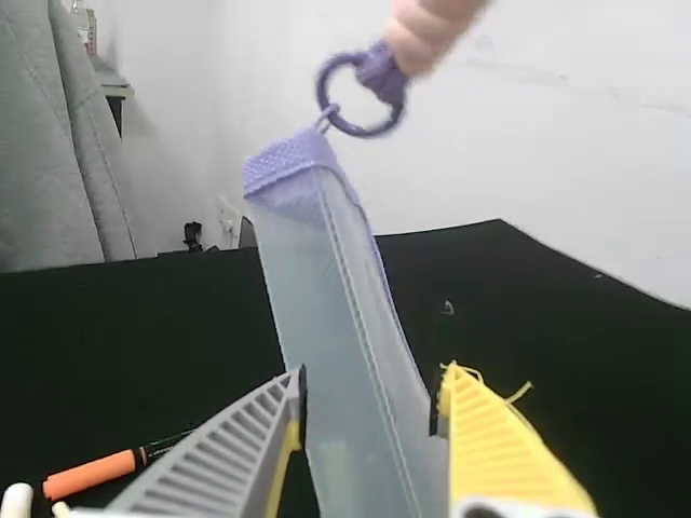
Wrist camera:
the surface at <59, 305> to the surface at <54, 433> depth separation: 9.5 cm
3D distance between the surface at <578, 140> and the surface at <542, 96>: 9.1 cm
the surface at <59, 305> distance from the surface at <152, 214>: 150.6 cm
farthest of the surface at <152, 214> and the surface at <578, 140>: the surface at <152, 214>
the surface at <52, 334> depth estimate: 35.4 cm
depth of the surface at <542, 96>: 74.2 cm
